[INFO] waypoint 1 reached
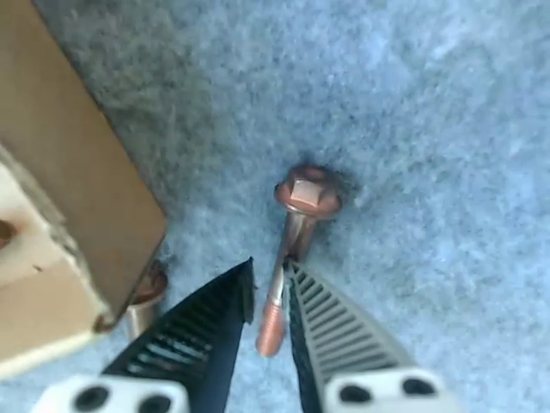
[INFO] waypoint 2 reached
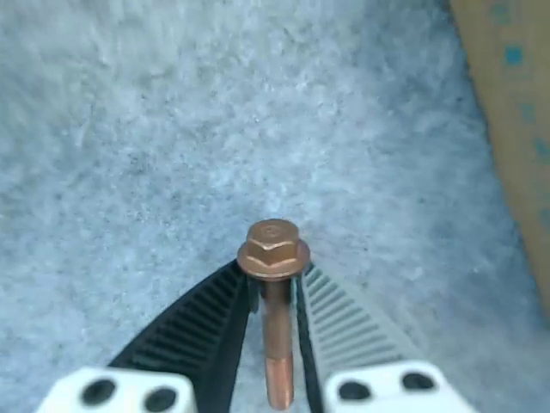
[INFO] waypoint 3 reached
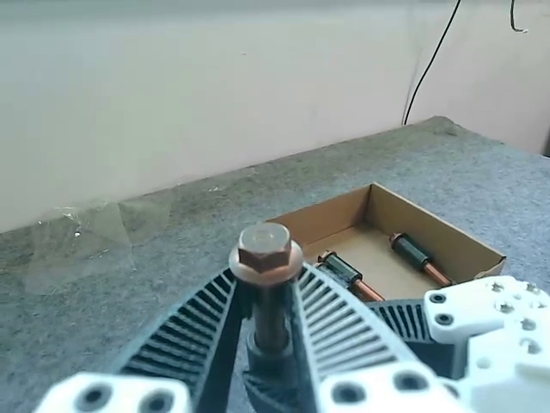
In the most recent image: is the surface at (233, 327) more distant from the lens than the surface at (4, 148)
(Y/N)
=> N
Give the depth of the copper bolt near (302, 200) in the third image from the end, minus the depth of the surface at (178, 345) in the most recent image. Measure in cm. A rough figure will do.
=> 3 centimetres
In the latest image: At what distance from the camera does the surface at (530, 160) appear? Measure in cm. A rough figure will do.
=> 70 centimetres
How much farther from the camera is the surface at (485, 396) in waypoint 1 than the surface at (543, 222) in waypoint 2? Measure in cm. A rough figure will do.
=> 6 centimetres
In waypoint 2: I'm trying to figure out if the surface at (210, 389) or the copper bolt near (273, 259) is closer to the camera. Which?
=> the surface at (210, 389)
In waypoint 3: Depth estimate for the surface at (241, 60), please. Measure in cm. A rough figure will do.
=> 58 centimetres
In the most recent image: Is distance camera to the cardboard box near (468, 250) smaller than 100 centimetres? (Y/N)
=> Y
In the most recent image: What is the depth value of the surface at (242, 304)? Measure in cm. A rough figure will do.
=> 12 centimetres
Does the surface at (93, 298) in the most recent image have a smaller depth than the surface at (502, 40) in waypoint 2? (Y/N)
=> N
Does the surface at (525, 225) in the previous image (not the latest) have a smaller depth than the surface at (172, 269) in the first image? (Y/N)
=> Y
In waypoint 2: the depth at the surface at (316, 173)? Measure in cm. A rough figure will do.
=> 13 centimetres
